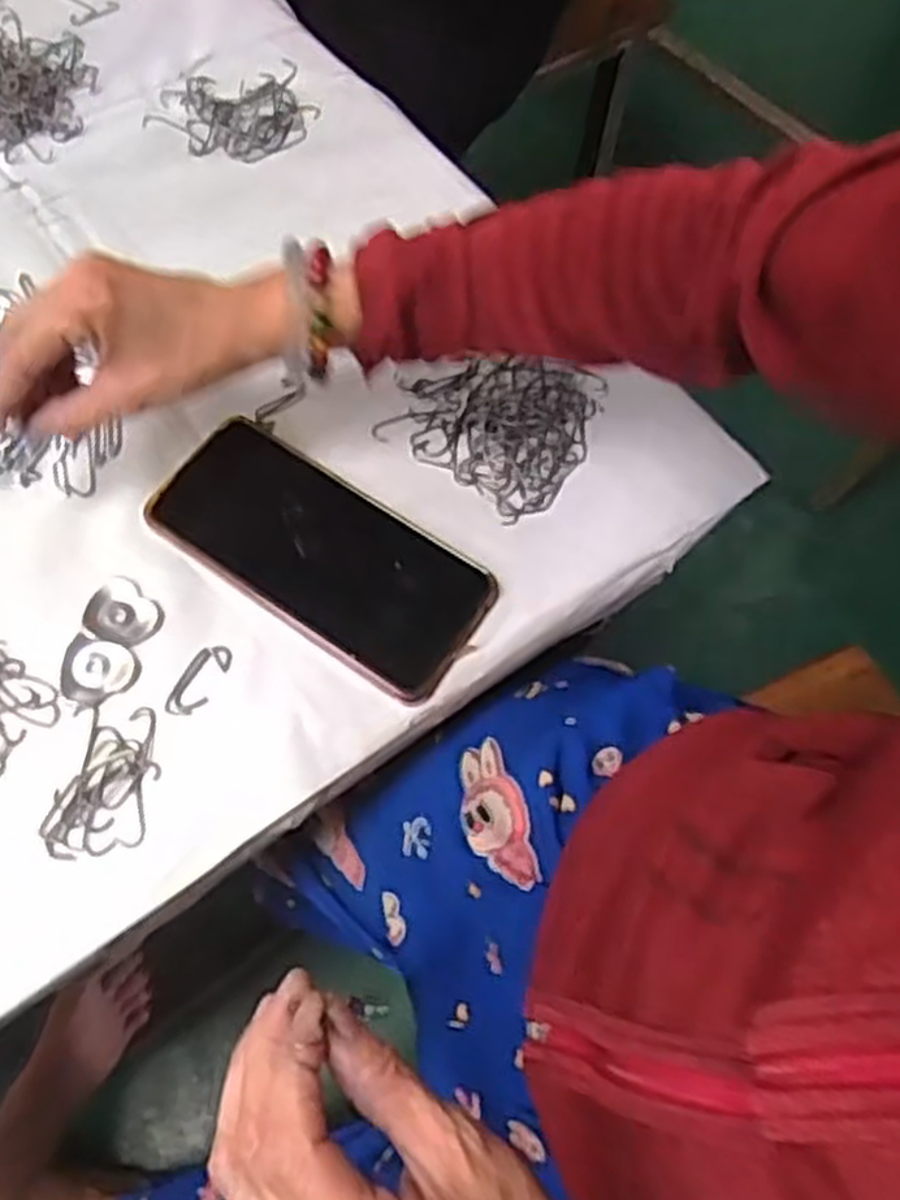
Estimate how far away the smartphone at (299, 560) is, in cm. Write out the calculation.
Edges: (187, 459), (463, 651)
Actual span across the view: about 17.0 cm
Apparent span = sqrt((463 - 187)^2 + (651 - 459)^2) = 336 px
Focal length: about 970 px
Depth = focal length * actual span / apparent span = 970 * 17.0 / 336 = 49.1 cm
